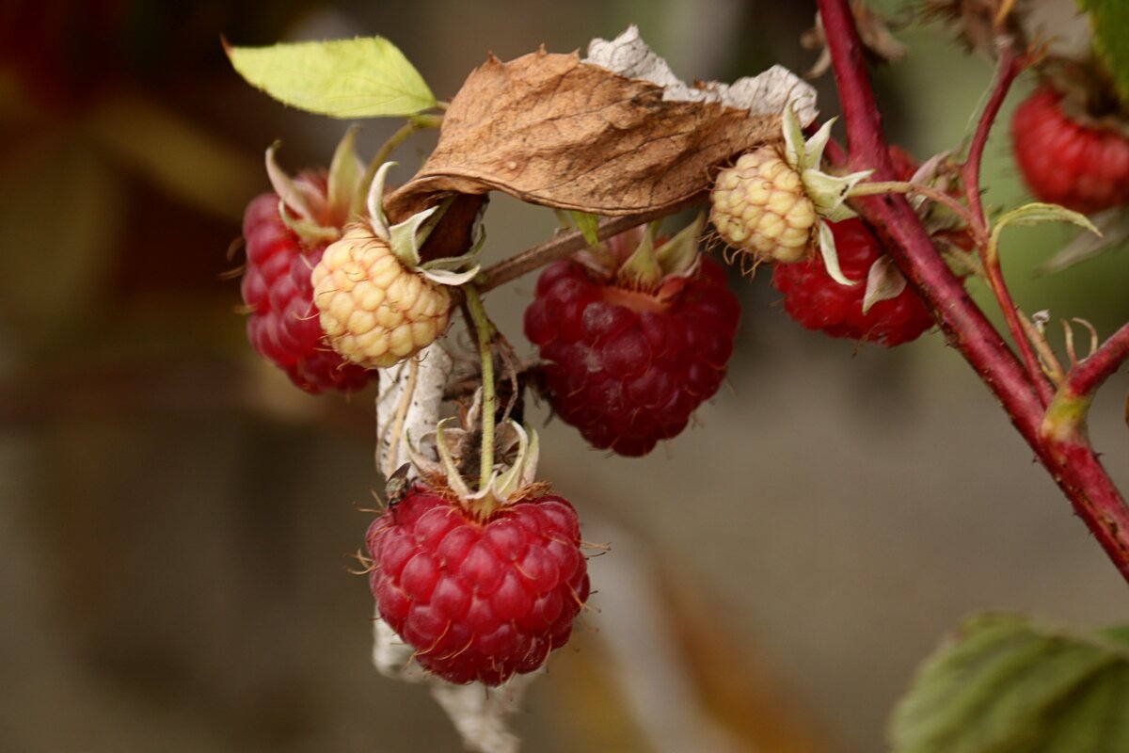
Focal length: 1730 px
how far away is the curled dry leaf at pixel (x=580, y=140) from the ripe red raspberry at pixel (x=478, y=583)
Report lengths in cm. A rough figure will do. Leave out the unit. 4
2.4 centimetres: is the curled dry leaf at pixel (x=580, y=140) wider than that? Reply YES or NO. NO
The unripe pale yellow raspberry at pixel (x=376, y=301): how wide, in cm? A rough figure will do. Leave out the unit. 1
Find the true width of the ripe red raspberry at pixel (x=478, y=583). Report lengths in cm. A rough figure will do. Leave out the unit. 2
